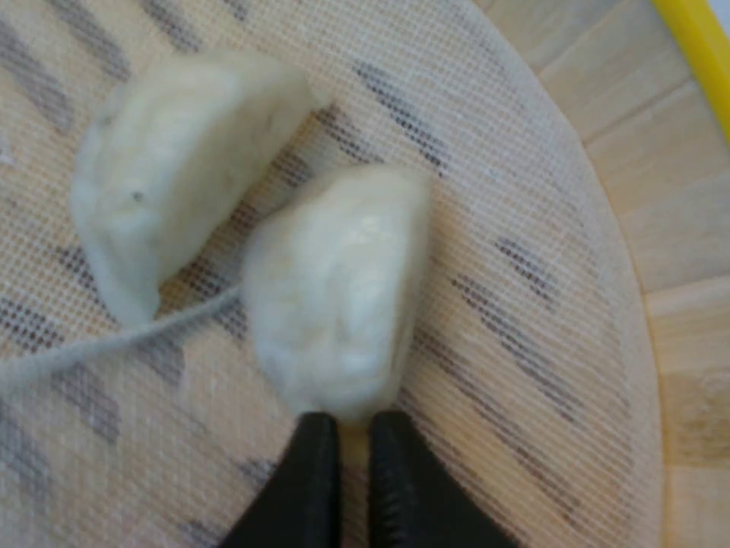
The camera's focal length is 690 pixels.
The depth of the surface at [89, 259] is 11.2 centimetres.
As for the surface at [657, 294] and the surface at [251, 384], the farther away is the surface at [657, 294].
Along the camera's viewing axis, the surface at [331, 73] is 13.7 centimetres out.
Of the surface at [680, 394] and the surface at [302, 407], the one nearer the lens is the surface at [302, 407].
